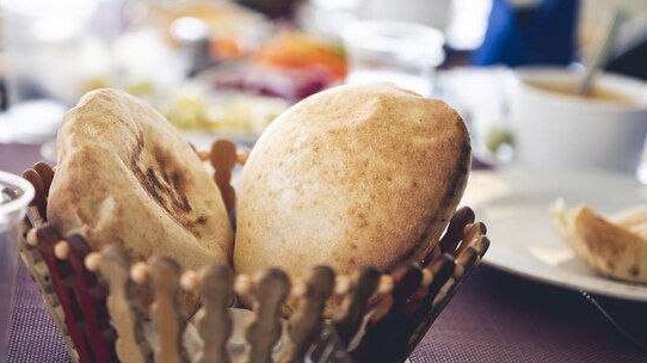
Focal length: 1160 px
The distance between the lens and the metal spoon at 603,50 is 83.0cm.
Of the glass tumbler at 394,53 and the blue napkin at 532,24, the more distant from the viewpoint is the blue napkin.
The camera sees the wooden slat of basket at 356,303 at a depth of 52.0cm.
